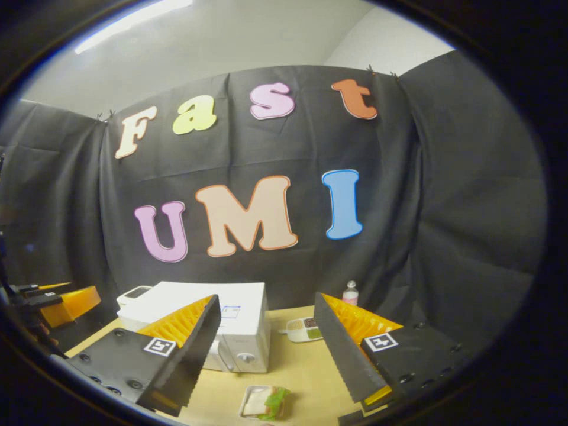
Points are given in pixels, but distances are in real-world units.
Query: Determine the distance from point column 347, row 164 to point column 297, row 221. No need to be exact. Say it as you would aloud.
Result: thirteen inches
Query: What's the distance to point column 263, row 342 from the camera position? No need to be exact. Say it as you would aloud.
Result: fifteen inches
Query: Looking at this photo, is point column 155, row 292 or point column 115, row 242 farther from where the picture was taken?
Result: point column 115, row 242
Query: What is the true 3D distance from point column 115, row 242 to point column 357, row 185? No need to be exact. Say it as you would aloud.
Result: forty-seven inches
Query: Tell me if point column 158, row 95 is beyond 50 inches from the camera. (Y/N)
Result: N
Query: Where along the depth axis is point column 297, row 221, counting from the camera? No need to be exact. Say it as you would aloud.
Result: twenty-eight inches
